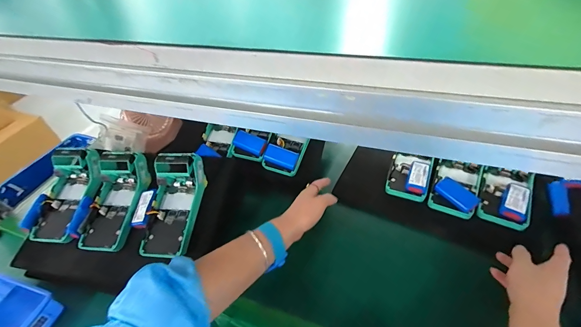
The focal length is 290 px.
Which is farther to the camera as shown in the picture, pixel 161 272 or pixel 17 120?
pixel 17 120

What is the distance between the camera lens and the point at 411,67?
0.495 ft

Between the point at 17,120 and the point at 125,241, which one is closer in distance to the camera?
the point at 125,241

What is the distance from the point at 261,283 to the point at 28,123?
1854 mm

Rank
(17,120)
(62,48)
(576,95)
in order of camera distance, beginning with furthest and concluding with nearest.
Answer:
(17,120)
(62,48)
(576,95)

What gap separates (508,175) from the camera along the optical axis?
55.7 cm

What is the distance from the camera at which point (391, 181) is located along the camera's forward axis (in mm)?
572

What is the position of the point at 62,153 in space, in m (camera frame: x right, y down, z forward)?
(-0.420, -0.019, 0.540)

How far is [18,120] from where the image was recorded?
160.2 centimetres

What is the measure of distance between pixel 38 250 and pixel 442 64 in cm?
63.9

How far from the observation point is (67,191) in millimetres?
551

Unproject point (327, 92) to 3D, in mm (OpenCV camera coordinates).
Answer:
(22, -41, 170)

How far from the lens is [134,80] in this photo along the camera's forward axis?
222 mm

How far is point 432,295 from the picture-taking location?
0.439m

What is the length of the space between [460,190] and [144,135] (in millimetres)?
645

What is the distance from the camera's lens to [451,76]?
5.74 inches

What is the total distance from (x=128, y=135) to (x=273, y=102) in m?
0.546

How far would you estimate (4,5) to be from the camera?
1.672ft

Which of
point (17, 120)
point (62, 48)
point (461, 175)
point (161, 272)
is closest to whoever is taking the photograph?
point (62, 48)

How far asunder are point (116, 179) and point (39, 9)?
38.1 centimetres

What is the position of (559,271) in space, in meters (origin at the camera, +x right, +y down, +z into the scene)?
(0.359, 0.144, 0.391)

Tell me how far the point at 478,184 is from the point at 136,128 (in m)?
0.686

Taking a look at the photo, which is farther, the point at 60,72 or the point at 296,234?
the point at 296,234
